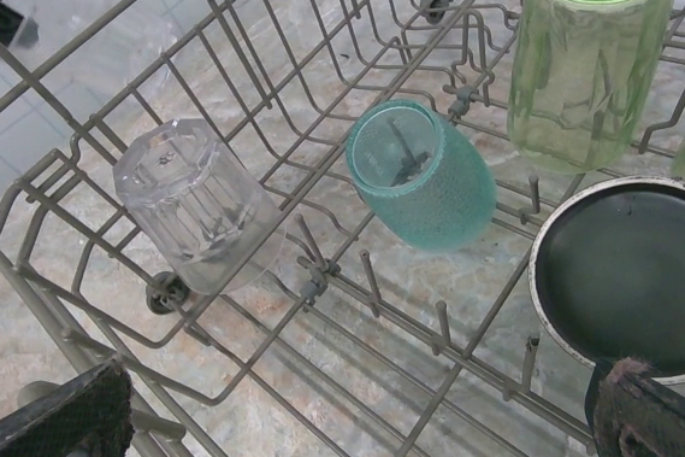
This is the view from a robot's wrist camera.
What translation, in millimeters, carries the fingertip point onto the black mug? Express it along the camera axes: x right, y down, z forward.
(109, -11, 88)
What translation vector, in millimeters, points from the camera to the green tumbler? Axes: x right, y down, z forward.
(115, -86, 222)
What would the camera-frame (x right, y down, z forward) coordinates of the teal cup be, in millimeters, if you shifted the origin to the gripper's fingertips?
(36, -56, 143)
